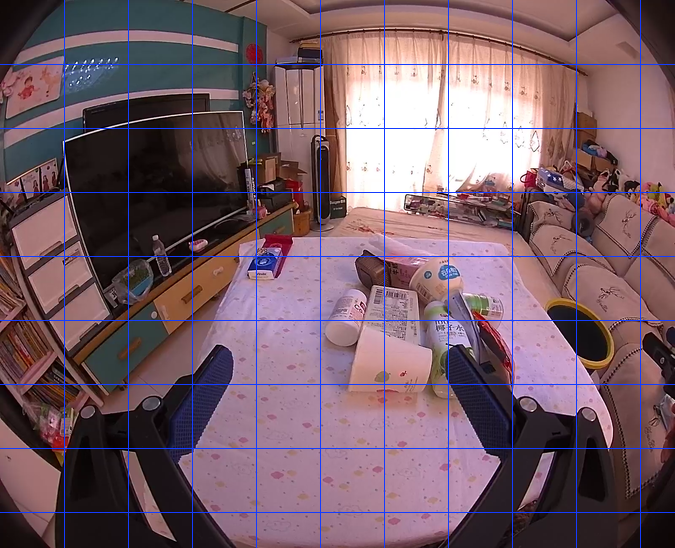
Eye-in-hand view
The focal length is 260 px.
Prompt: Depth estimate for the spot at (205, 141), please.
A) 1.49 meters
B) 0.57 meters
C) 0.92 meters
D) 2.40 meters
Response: A

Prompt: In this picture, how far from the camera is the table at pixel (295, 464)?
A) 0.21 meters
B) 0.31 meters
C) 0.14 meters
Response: A

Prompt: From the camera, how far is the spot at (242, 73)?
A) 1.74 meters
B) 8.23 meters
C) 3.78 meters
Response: A

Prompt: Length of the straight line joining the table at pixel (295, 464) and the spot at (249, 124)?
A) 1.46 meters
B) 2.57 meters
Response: B

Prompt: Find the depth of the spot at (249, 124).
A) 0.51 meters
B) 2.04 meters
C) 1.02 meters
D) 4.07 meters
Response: B

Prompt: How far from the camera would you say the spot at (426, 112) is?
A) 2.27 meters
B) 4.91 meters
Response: A

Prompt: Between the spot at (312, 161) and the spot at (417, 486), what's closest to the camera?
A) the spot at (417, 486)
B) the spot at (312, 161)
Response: A

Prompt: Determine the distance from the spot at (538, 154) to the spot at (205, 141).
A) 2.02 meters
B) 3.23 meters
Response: B

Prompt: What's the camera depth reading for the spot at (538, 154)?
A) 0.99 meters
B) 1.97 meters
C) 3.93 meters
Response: B

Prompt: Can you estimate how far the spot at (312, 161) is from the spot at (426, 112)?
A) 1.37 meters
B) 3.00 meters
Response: A

